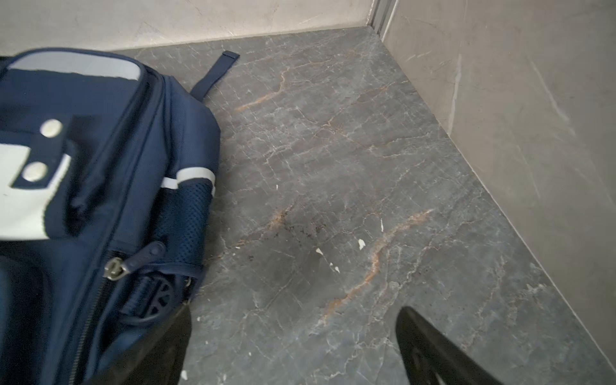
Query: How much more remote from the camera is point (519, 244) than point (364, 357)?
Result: about 53 mm
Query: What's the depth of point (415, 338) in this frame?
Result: about 80 mm
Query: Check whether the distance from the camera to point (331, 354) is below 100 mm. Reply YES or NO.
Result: NO
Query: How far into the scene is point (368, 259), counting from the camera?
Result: about 228 mm
